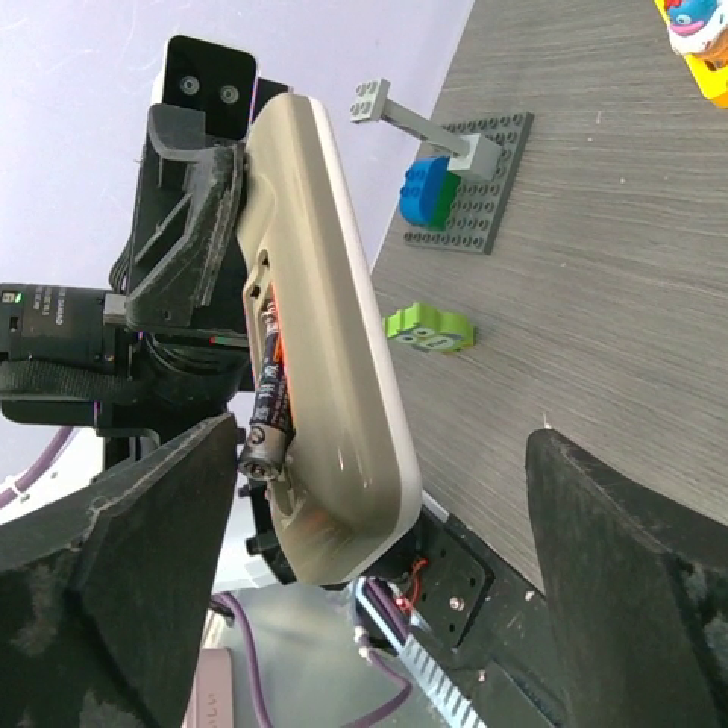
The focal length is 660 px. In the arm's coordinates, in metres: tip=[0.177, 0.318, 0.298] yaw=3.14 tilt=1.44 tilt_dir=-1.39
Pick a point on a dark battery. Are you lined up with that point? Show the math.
Dark battery: pixel (269, 398)
Going straight down, the gripper lands at: (378, 440)
Error right in the picture ≈ -0.016 m
Error up in the picture ≈ 0.011 m
Picture right, in the arm's axes = (cos(yaw), sin(yaw)) = (cos(3.14), sin(3.14)) = (-1.000, 0.002)
Picture up, in the arm's axes = (-sin(yaw), cos(yaw)) = (-0.002, -1.000)
Move = error right × picture right + error up × picture up = -0.016 × (-1.000, 0.002) + 0.011 × (-0.002, -1.000) = (0.016, -0.011) m
Goal = tip + move = (0.177, 0.318) + (0.016, -0.011) = (0.193, 0.307) m
Distance to move = √(0.016² + (-0.011)²) = 0.019 m
Lined up (within 0.02 m)? 0.019 < 0.02, so yes
